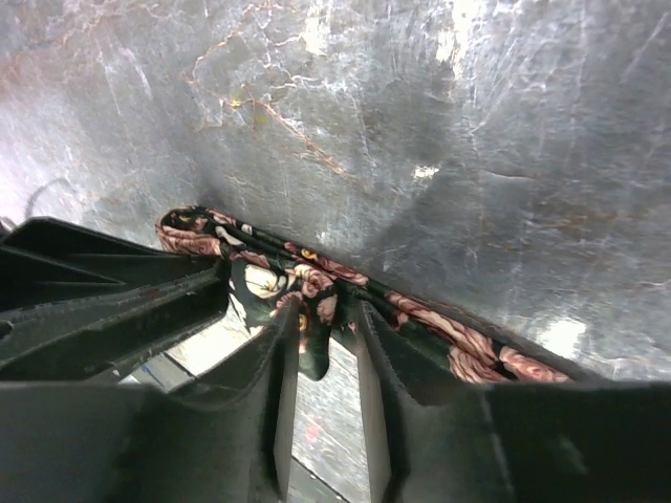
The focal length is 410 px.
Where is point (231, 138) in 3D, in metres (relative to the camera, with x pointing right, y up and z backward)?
(-0.038, 0.043, -0.153)

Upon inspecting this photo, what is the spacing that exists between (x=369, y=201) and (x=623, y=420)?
0.333 ft

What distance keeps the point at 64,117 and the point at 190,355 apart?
0.609ft

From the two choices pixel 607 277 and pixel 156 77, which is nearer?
pixel 607 277

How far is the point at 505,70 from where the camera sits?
87mm

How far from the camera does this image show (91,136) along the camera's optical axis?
0.735 ft

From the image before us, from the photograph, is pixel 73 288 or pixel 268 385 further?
pixel 73 288

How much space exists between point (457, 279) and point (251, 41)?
0.096 m

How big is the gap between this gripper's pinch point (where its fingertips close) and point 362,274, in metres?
0.018

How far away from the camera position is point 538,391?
0.034 m

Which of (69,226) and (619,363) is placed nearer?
(619,363)

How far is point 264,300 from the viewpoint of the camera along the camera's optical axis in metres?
0.162

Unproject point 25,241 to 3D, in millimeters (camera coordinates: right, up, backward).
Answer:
(-124, 4, -164)

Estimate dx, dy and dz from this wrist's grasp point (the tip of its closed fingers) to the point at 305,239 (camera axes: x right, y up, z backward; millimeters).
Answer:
(-9, 26, -8)

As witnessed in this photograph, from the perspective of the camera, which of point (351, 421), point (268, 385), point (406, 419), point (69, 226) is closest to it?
point (406, 419)

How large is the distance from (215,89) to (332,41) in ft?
0.183

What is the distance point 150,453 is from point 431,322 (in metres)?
0.108

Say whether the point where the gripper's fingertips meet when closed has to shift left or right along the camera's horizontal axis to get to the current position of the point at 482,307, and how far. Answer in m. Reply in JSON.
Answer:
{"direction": "right", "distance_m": 0.047}

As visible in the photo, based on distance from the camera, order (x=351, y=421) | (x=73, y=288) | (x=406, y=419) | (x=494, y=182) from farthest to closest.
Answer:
(x=351, y=421) → (x=73, y=288) → (x=494, y=182) → (x=406, y=419)

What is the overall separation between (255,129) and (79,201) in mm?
213

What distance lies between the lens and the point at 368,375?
0.348 ft

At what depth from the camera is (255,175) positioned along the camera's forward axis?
0.156 m

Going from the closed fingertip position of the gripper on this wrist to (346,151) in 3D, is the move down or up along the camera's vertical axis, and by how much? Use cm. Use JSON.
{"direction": "up", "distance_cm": 5.1}

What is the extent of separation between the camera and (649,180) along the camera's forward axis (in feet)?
0.268

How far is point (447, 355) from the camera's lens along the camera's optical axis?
0.129 metres

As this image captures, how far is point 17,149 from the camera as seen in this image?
0.313m

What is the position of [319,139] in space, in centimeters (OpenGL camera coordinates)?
(-0.4, 3.5, -12.8)
